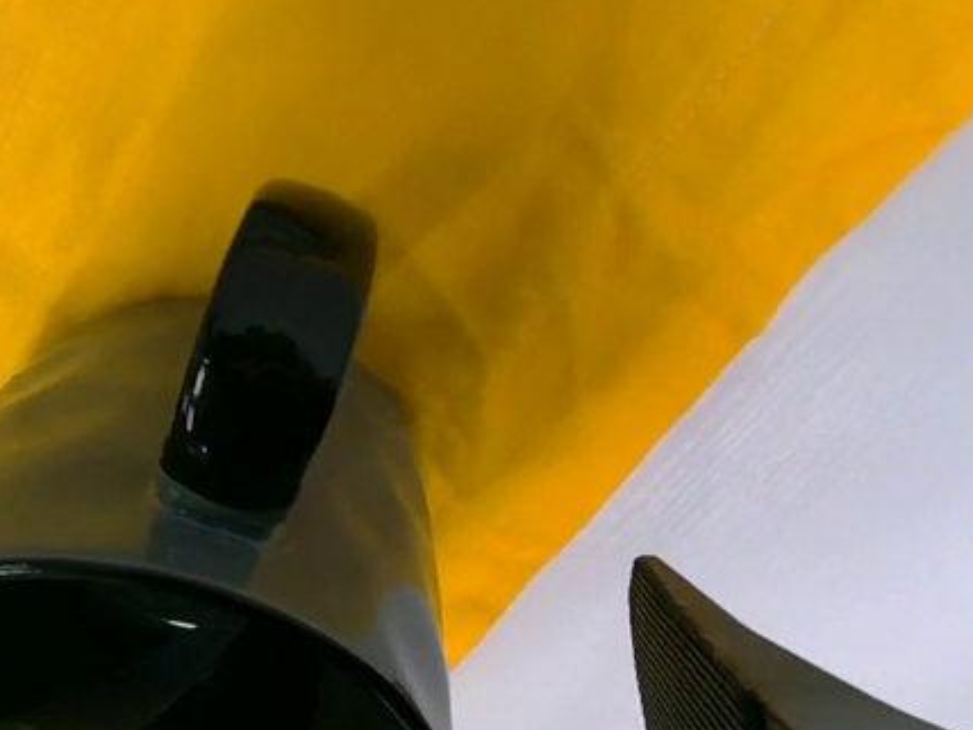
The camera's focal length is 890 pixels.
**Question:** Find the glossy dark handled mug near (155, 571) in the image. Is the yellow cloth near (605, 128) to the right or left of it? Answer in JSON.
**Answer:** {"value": "right"}

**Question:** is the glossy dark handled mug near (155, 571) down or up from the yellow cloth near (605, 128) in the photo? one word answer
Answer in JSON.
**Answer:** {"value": "down"}

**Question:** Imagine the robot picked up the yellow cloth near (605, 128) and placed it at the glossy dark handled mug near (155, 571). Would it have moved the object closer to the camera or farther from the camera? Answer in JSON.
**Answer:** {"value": "closer"}

